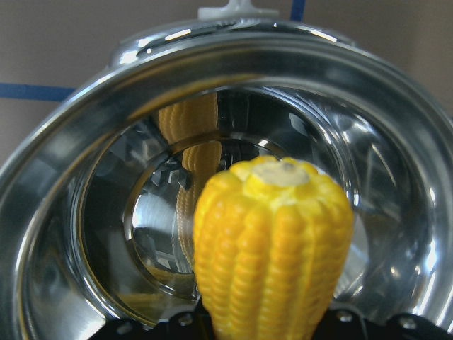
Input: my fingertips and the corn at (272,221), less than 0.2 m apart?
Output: yes
